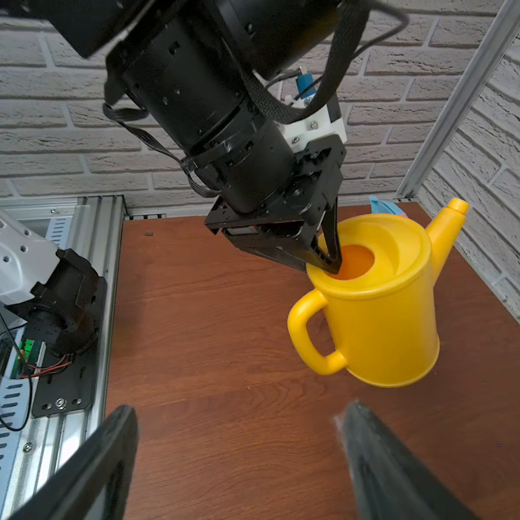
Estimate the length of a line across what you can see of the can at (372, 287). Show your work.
Real size ≈ 13.6 cm
Edges: (355, 377), (387, 214)
Apparent size = √((387 − 355)² + (377 − 214)²) = 166 px
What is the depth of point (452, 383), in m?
0.45
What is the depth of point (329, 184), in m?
0.18
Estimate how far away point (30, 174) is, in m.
0.58
